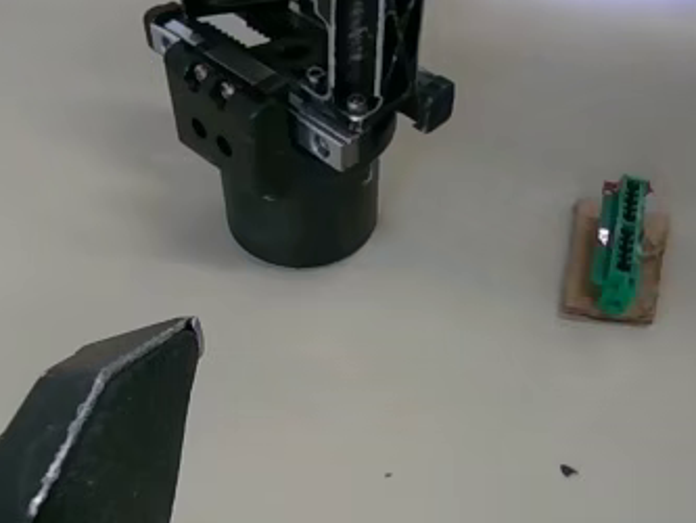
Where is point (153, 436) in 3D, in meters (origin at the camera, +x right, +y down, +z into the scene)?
(-0.020, 0.018, 0.087)

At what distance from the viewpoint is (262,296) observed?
0.776ft

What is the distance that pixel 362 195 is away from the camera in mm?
233

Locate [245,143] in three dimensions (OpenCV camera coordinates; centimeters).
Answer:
(-2.5, -2.9, 20.6)

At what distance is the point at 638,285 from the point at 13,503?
202mm

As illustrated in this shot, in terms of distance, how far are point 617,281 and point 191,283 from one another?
12.1 cm

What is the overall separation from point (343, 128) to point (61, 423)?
138mm

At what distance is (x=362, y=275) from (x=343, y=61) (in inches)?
2.71

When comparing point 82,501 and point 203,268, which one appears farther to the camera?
point 203,268

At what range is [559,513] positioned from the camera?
0.189 m

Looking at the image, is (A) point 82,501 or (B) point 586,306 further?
(B) point 586,306

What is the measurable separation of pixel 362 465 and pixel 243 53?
0.350ft

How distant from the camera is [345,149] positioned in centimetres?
20.0

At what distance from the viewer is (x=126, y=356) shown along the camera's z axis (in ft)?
0.270

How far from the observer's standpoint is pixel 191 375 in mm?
102

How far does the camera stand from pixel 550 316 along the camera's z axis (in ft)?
0.751

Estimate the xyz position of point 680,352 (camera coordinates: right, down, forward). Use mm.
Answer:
(91, 25, 219)

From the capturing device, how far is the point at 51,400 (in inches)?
2.94

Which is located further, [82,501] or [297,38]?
[297,38]

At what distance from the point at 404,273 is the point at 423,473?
65 millimetres

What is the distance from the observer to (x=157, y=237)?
25.2 centimetres
